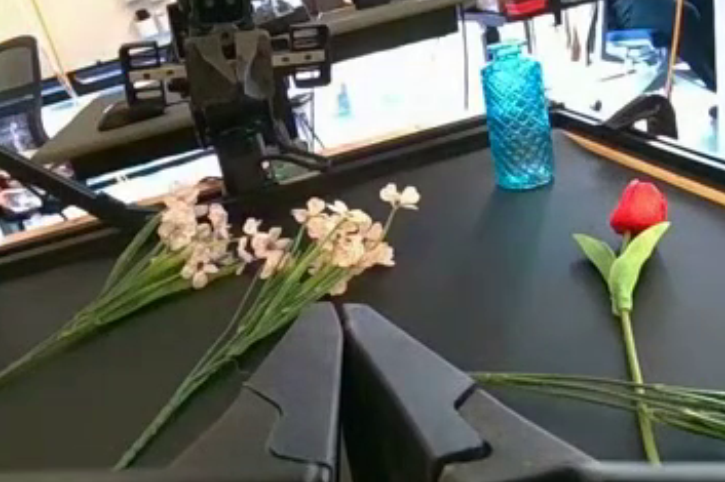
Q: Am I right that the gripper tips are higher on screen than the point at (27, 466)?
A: yes
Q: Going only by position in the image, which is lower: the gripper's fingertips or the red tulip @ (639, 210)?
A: the gripper's fingertips
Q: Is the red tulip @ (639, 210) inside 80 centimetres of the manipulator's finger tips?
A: yes
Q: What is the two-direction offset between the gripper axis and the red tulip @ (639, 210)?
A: right by 23.7 centimetres, down by 10.3 centimetres
